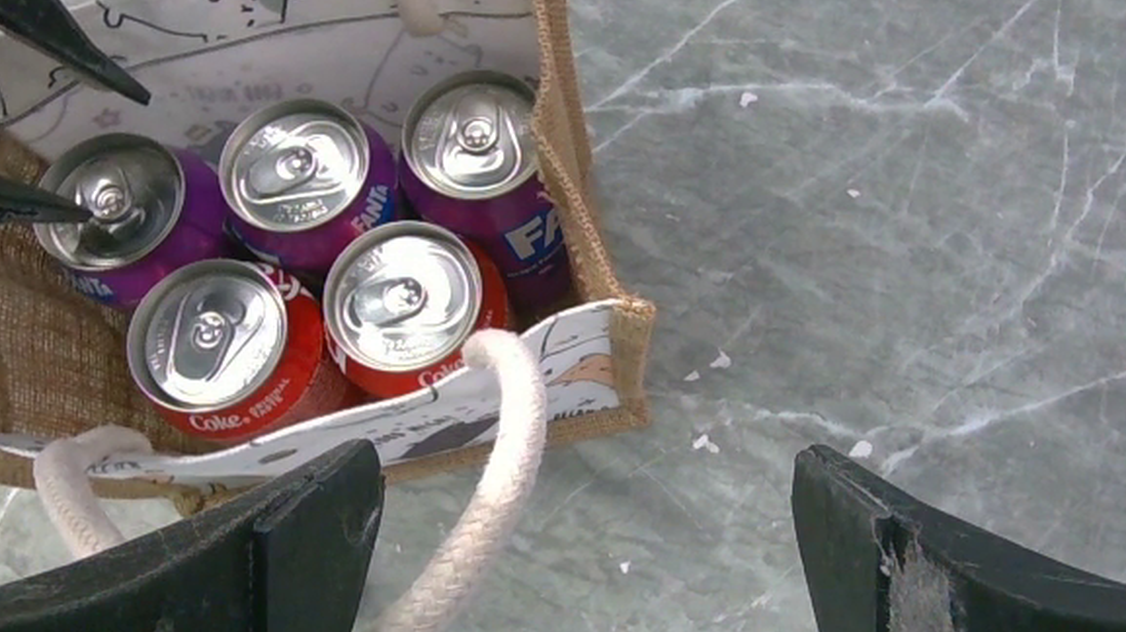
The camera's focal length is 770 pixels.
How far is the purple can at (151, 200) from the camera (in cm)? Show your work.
Actual span ≈ 6.0 cm
Endpoints: (53, 255), (210, 168)
Span in pixels = √((210 − 53)² + (255 − 168)²) = 179 px
Distance = focal length × actual span / span in pixels = 770 × 6.0 / 179 = 25.8 cm
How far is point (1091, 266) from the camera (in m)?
0.39
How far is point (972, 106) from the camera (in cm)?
41.0
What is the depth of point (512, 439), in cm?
15.2
